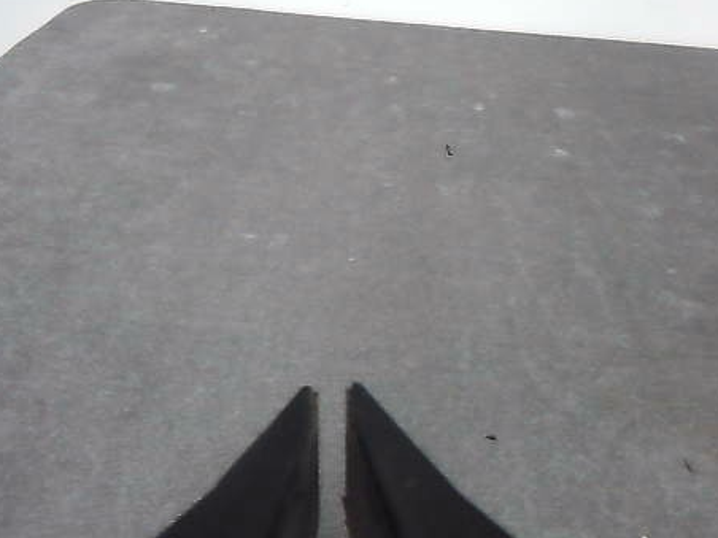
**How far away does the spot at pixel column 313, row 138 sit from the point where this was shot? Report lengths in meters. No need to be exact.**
0.48

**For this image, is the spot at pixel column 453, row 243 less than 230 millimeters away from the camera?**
No.

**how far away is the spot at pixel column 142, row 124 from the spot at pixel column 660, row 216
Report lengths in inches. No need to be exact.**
13

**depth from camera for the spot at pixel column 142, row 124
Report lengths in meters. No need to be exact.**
0.48

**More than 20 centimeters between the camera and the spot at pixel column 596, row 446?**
Yes.

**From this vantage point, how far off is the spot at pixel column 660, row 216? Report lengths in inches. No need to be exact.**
17

